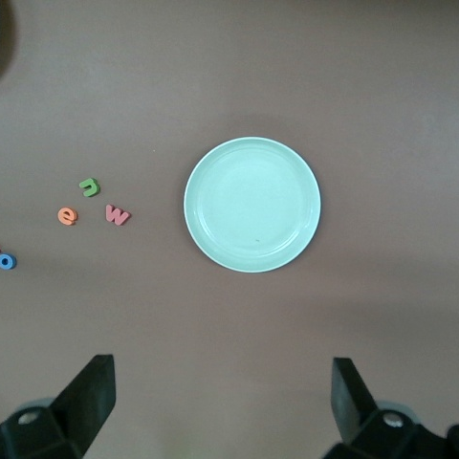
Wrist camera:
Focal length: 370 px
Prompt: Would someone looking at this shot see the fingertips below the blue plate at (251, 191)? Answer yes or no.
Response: yes

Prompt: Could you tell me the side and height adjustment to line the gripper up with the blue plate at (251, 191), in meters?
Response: right 0.016 m, up 0.073 m

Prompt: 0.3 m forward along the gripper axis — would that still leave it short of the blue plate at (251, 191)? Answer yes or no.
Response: yes

